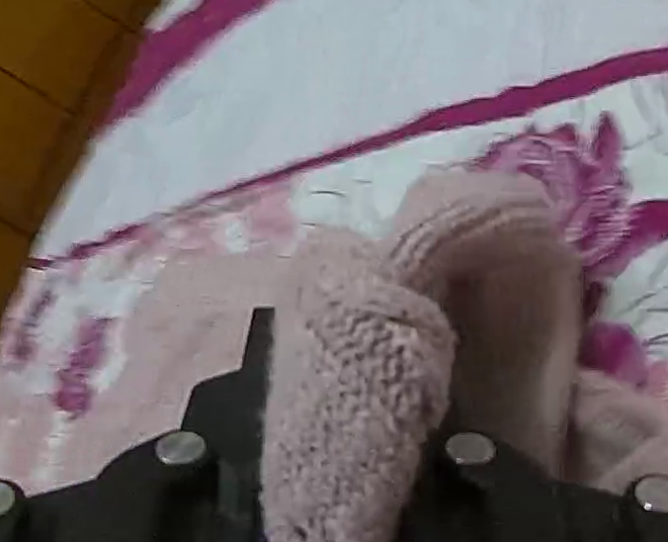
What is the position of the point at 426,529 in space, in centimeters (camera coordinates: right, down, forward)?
(1.2, 3.4, 7.6)

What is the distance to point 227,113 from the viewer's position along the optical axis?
42.7 cm

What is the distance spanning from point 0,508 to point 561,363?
0.11m

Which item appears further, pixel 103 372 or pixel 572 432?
pixel 103 372

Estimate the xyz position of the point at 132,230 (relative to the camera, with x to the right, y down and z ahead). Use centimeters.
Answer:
(-16.1, -3.0, 47.5)

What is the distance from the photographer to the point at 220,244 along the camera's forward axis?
0.35 m

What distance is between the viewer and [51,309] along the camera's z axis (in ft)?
1.82

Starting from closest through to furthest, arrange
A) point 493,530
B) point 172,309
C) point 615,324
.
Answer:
point 493,530
point 615,324
point 172,309

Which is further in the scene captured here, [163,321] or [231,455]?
[163,321]

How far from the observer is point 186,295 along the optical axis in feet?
1.09

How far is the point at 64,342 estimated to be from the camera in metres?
0.48

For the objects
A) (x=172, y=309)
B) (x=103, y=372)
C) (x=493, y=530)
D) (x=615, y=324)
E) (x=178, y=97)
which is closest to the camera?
(x=493, y=530)

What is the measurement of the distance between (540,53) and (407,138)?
67mm

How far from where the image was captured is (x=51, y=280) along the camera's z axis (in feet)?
2.01

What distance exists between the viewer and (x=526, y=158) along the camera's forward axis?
20.2cm

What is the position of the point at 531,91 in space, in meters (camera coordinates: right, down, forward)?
(0.073, -0.064, 0.212)

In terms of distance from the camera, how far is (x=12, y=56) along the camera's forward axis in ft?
5.68

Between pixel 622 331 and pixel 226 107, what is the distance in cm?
34.6

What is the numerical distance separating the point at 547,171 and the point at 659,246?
0.170ft

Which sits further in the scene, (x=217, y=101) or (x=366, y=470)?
(x=217, y=101)

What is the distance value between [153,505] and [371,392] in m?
0.03

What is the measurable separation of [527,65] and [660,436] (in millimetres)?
151

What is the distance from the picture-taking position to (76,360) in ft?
1.45
